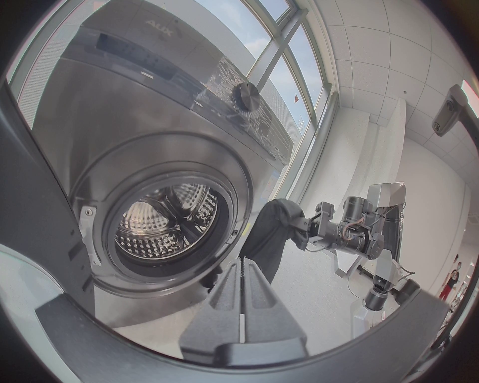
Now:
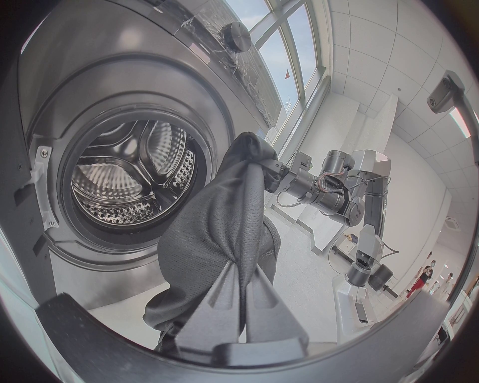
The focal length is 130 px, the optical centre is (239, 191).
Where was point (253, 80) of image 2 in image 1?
[265, 132]
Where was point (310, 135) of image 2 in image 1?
[325, 154]
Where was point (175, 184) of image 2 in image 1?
[198, 217]
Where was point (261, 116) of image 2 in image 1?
[274, 158]
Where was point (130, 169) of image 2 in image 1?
[158, 206]
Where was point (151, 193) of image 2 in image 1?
[176, 225]
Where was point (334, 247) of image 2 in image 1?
[359, 267]
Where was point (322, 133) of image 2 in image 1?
[337, 150]
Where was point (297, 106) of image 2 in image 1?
[309, 127]
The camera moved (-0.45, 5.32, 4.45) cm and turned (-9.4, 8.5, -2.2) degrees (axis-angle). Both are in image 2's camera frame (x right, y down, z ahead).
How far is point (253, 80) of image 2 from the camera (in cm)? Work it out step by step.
In image 1: (265, 132)
Lens distortion: too large to triangulate
Estimated depth ≈ 23.7 cm
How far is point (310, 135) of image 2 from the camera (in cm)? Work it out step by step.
In image 1: (325, 154)
Lens distortion: too large to triangulate
Estimated depth ≈ 199.4 cm
